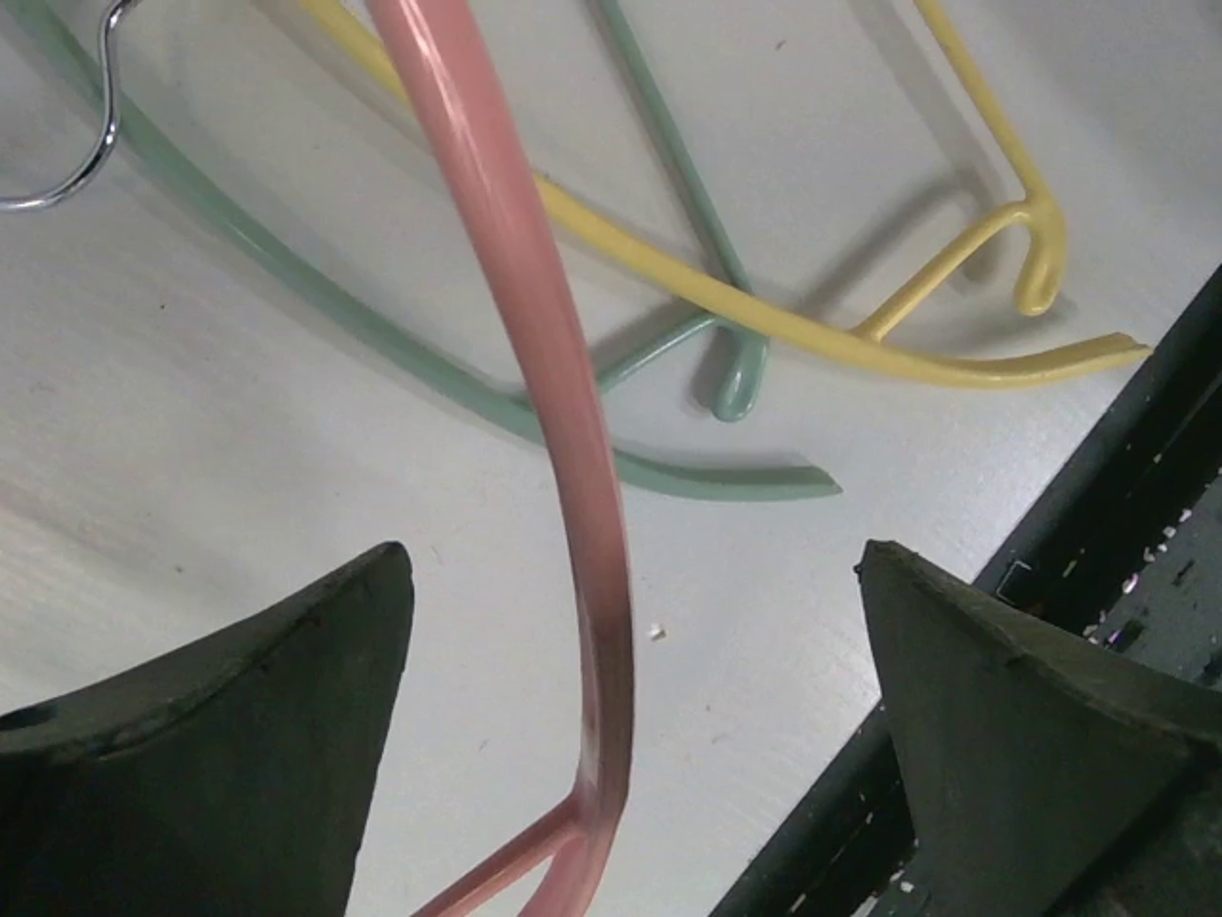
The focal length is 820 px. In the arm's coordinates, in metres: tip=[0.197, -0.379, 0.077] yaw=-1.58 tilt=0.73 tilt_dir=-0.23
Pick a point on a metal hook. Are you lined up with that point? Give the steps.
Metal hook: pixel (8, 205)
Spot straight below the gripper: (590, 485)
Offset right in the picture ≈ -0.127 m
Offset up in the picture ≈ 0.069 m
Picture right, in the arm's axes = (cos(yaw), sin(yaw)) = (cos(-1.58), sin(-1.58)) = (-0.009, -1.000)
Picture up, in the arm's axes = (-sin(yaw), cos(yaw)) = (1.000, -0.009)
Move = offset right × picture right + offset up × picture up = -0.127 × (-0.009, -1.000) + 0.069 × (1.000, -0.009) = (0.070, 0.126) m
New position = tip + move = (0.197, -0.379) + (0.070, 0.126) = (0.267, -0.253) m
Length of the move = √(0.070² + 0.126²) = 0.144 m
Lined up (within 0.02 m)? 0.144 ≥ 0.02, so no
